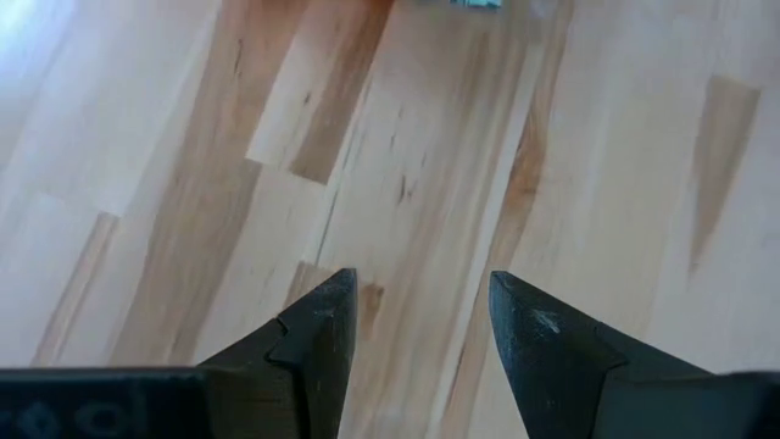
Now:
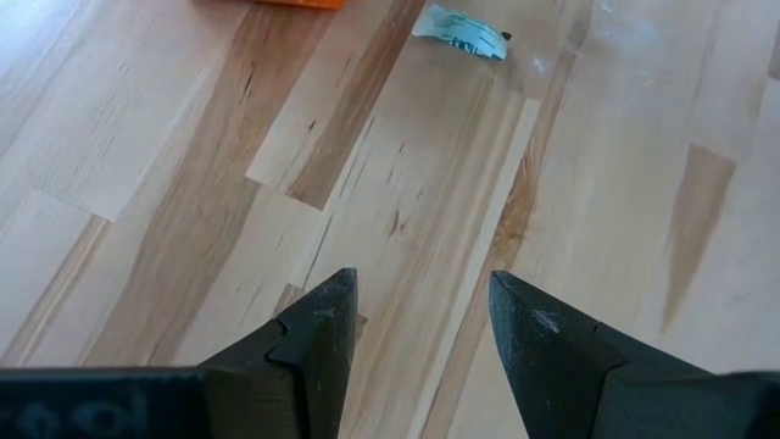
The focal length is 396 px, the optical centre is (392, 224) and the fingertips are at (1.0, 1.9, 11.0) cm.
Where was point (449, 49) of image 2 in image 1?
[441, 3]
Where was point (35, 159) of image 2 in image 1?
[39, 160]
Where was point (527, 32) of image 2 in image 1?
out of view
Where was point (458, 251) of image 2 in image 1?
[470, 213]
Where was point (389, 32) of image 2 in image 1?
out of view
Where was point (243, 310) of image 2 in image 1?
[258, 292]
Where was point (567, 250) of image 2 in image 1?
[583, 200]
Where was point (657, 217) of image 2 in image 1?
[677, 158]
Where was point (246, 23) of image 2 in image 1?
out of view
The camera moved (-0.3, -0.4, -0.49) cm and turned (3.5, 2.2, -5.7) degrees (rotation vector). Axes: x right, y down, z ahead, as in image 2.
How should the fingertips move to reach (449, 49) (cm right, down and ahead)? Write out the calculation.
Same point in image 1: (441, 3)
Lens distortion: small, but the point shifts too little to triangulate reliably
Depth by eye ≈ 22.7 cm
Right of the camera = (x − centre x) × depth / focal length = (449 − 392) × 22.7 / 396 = 3.3 cm
Down from the camera = (y − centre y) × depth / focal length = (49 − 224) × 22.7 / 396 = -10.0 cm
From the fingertips = (right, down, depth) − fingertips = (3.3, -10.0, 22.7) − (1.0, 1.9, 11.0) = (2.3, -11.9, 11.7) cm
Between the fingers? no
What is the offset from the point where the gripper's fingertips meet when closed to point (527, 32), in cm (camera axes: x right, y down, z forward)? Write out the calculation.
Same point in image 1: out of view, so can't triangulate
Depth by eye ≈ 23.5 cm
Right of the camera = (x − centre x) × depth / focal length = (527 − 392) × 23.5 / 396 = 8.0 cm
Down from the camera = (y − centre y) × depth / focal length = (32 − 224) × 23.5 / 396 = -11.4 cm
From the fingertips = (right, down, depth) − fingertips = (8.0, -11.4, 23.5) − (1.0, 1.9, 11.0) = (7.0, -13.3, 12.5) cm
Between the fingers? no
